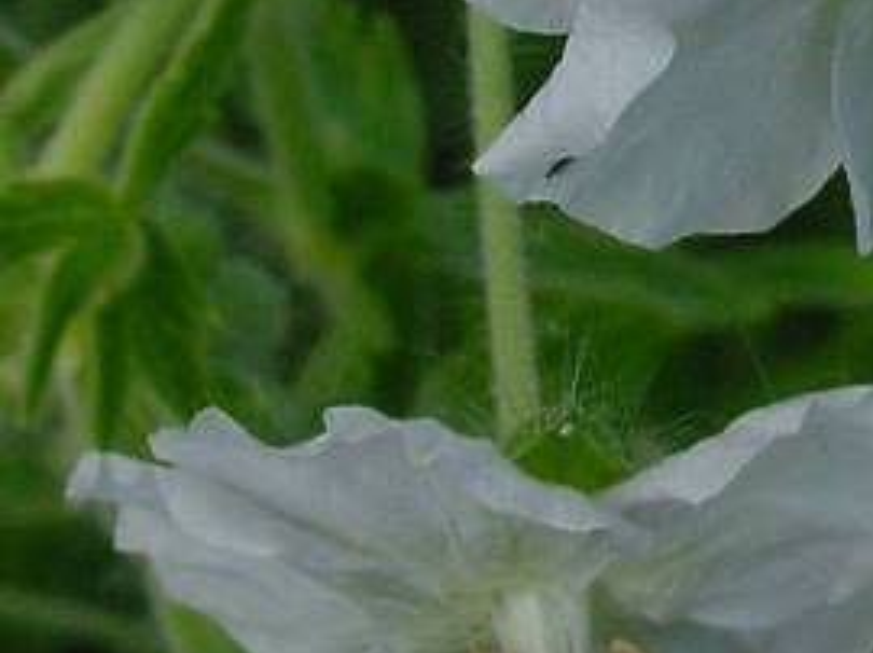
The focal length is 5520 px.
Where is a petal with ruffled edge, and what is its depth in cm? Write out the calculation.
Location: (344, 535)
Edge pixels: (72, 489), (615, 547)
Span in the image = sqrt((615 - 72)^2 + (547 - 489)^2) = 546 px
Actual span: about 1.4 cm
Depth = focal length * actual span / span in the image = 5520 * 1.4 / 546 = 14.2 cm
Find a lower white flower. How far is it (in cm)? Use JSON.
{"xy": [551, 583], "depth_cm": 14.1}
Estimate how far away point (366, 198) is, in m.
0.158
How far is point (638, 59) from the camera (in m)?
0.130
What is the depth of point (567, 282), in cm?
15.1
